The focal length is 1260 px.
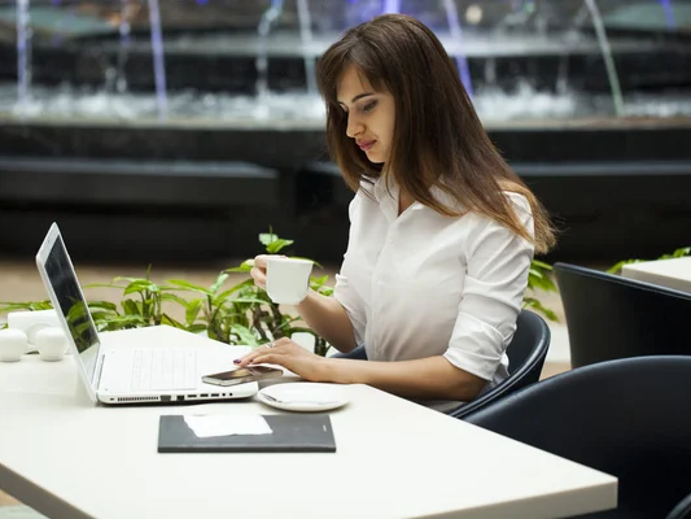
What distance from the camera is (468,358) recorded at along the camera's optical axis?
7.57 ft

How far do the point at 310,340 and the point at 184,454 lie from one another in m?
1.96

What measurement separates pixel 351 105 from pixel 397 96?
9cm

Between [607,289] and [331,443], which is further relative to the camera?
[607,289]

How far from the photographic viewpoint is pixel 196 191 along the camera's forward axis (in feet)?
21.2

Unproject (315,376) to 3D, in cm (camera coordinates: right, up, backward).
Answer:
(-5, -21, -221)

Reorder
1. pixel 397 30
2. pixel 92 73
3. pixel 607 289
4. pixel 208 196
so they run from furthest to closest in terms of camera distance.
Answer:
pixel 92 73
pixel 208 196
pixel 607 289
pixel 397 30

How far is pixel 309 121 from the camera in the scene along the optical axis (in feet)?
22.9

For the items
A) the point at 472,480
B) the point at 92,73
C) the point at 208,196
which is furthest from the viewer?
the point at 92,73

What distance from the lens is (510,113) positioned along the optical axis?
829cm

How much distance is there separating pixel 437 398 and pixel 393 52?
655mm

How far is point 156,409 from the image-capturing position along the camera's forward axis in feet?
6.69

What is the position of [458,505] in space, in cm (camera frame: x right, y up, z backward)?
(14, -31, -161)

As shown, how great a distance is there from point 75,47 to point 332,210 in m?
3.16

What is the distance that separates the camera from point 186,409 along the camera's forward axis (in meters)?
2.05

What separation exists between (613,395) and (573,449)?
12 cm

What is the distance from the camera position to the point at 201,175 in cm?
643

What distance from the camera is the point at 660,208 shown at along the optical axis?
6.76 m

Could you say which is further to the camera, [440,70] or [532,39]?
[532,39]

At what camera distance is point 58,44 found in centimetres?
887

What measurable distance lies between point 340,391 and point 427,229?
48 cm

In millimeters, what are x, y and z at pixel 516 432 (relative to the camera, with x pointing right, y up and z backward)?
(296, -299, -2184)

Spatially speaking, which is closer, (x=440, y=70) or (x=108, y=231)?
(x=440, y=70)
